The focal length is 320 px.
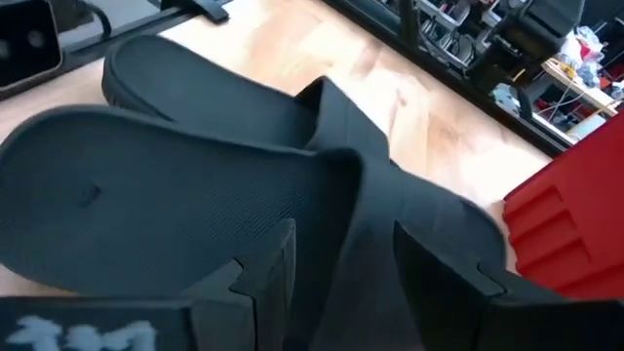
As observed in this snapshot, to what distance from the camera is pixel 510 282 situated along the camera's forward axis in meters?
0.062

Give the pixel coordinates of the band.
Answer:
(356, 196)

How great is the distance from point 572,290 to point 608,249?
1.62 inches

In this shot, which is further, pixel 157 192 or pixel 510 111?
pixel 510 111

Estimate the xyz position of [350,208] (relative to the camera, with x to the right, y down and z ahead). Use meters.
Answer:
(0.014, 0.012, 0.124)

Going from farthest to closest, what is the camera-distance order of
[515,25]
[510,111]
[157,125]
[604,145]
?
[510,111] > [515,25] > [604,145] > [157,125]

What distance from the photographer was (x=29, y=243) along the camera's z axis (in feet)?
0.395

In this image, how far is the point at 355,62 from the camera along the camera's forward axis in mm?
410

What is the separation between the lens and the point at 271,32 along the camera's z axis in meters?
0.355

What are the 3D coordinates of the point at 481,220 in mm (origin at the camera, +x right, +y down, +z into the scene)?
(83, 22, 155)

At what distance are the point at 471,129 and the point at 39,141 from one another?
474 mm

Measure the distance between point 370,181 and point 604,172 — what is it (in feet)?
0.900

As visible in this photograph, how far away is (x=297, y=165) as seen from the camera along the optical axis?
14.0 centimetres

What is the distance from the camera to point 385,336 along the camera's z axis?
123mm

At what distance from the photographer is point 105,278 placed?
0.427ft

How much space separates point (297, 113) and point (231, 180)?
0.379 ft

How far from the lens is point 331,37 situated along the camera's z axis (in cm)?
42.3
